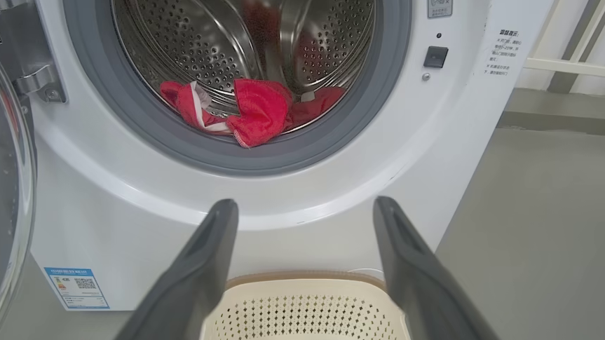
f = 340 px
The camera is separated from the point at column 547, row 74 by 153.1 cm.
Comparing the point at column 468, row 247 and the point at column 336, row 205, the more distant object is the point at column 468, row 247.
As the crow flies, the point at column 221, row 122 to the point at column 428, row 129 is 28.1 cm.
